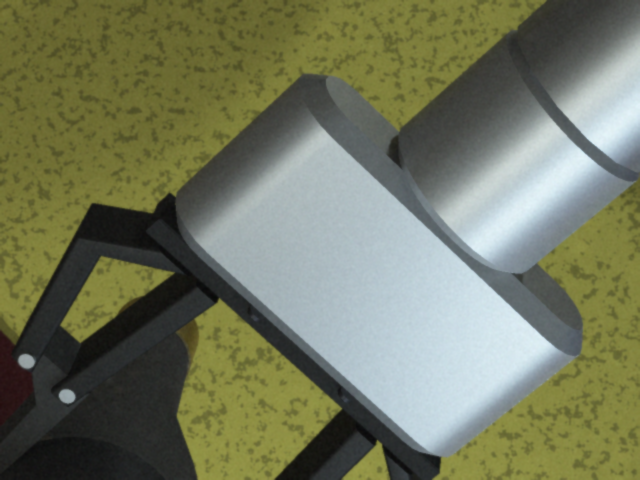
camera to pixel <197, 160> distance pls
Answer:
About 96.6 centimetres
camera to pixel <528, 235> distance pls
Answer:
About 49.4 centimetres
camera to pixel <458, 68> distance pls
Answer:
About 99.0 centimetres
